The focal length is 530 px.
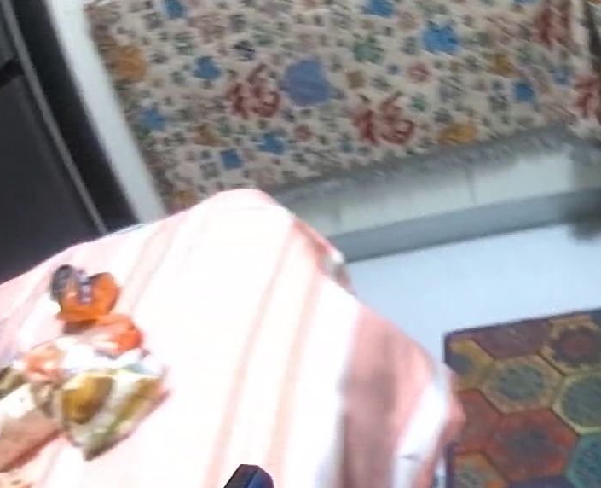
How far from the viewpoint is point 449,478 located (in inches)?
27.35

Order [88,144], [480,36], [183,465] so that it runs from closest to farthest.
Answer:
[183,465] → [480,36] → [88,144]

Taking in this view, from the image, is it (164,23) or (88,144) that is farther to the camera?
(88,144)

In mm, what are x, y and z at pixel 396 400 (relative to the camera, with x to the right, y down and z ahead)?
(69, 115, 372)

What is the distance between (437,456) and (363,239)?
88.6cm

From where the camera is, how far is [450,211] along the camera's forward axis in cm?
114.1

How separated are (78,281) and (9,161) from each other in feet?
3.135

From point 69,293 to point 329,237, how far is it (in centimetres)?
85.0

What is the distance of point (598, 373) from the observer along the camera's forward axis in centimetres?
73.8

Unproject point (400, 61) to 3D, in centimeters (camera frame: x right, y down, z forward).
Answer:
(17.1, -35.0, 95.5)

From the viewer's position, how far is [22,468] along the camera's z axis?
33.8 cm

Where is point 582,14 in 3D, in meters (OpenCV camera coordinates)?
(0.457, -0.427, 0.772)

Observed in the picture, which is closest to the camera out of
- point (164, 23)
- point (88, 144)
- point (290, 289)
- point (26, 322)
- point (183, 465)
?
point (183, 465)

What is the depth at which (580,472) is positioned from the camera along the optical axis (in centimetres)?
61.1

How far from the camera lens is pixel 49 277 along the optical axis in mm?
647

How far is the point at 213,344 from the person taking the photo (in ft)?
1.191

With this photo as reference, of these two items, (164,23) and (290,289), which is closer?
(290,289)

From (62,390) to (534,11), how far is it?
937mm

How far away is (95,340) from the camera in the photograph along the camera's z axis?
1.285 feet

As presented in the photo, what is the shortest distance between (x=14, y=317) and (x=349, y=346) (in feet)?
1.525

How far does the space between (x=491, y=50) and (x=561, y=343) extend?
563mm

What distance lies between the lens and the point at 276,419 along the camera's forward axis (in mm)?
277
